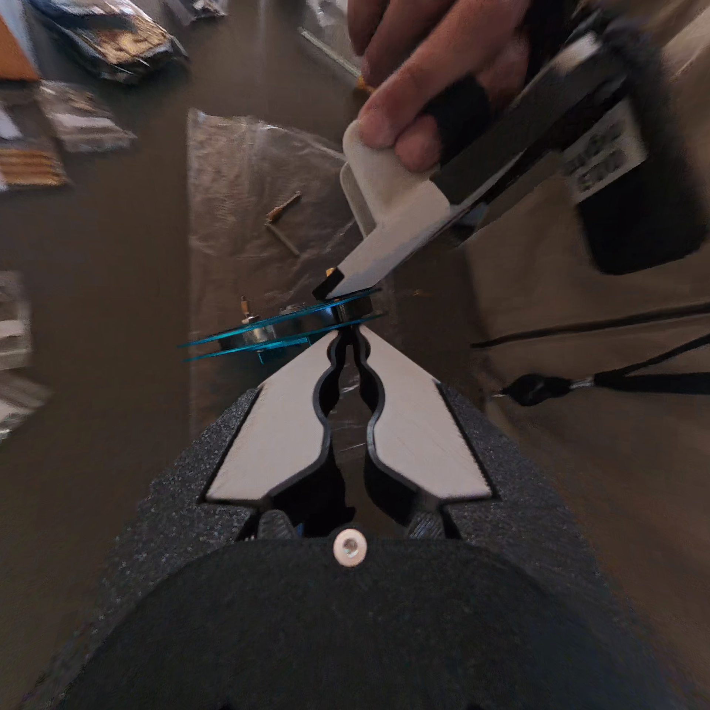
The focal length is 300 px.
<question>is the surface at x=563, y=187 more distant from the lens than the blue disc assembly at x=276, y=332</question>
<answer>yes</answer>
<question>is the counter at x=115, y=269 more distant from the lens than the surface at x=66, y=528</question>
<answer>yes</answer>
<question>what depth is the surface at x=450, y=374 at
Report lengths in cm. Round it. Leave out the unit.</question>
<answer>29</answer>
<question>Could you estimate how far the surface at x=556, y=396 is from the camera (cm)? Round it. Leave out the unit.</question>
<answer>26</answer>
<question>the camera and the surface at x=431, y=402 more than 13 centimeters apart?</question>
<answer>no</answer>
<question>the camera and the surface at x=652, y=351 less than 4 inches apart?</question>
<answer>no</answer>
